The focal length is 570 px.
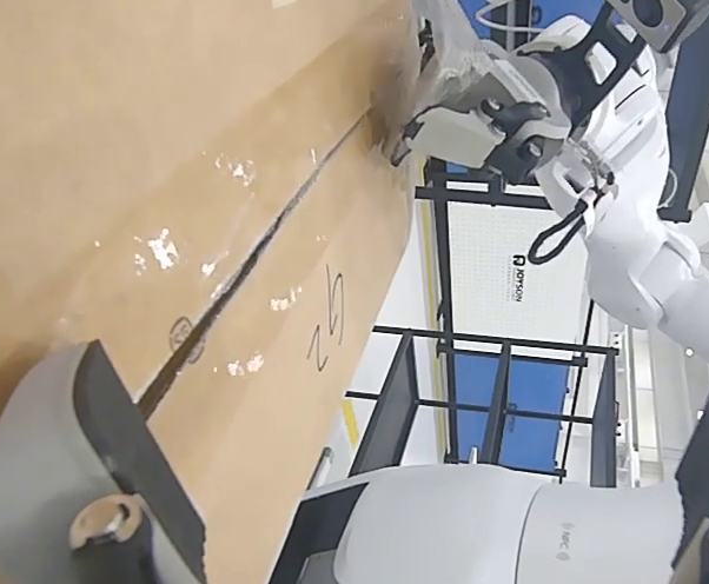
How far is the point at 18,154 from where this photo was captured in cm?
10.2

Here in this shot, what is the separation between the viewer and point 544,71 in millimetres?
325

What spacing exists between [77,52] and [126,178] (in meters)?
0.03

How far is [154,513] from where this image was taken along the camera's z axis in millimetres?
84

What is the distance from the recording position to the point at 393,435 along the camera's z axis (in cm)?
168.8

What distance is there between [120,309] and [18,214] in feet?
0.10

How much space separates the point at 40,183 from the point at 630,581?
19.77 inches

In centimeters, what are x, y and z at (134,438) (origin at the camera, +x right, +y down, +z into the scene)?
(-3.5, 2.3, 9.3)

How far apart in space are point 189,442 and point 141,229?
0.06m

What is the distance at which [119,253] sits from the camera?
0.13 meters

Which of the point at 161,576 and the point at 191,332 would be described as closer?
the point at 161,576

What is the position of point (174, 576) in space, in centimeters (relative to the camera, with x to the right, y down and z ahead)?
(-2.4, 3.8, 7.5)

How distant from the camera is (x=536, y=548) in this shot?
1.556 feet

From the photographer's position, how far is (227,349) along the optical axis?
0.17 m

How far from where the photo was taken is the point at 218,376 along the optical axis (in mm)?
166

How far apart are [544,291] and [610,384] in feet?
6.14

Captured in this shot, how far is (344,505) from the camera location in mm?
684

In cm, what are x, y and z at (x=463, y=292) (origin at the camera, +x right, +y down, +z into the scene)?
(70.5, 0.1, 364.7)

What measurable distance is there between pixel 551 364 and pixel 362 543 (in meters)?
3.19
